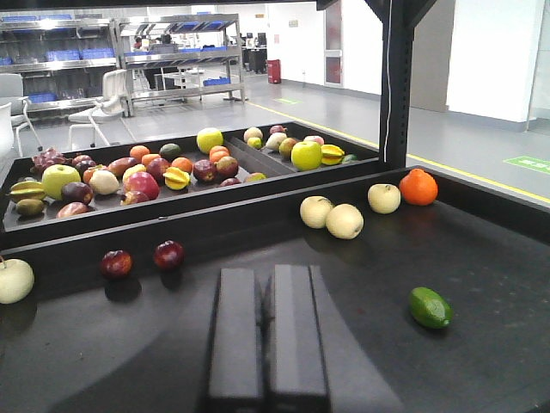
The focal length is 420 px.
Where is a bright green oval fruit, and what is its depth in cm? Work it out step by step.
Position in the image: (430, 310)
Edge pixels: (418, 321), (440, 296)
Size in the image = √((440 − 418)² + (321 − 296)²) = 33 px
True size ≈ 5.3 cm
Depth = focal length × true size / size in the image = 420 × 5.3 / 33 = 67.5 cm
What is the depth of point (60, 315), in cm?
76.3
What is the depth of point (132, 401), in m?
0.068
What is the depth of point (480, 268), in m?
0.824
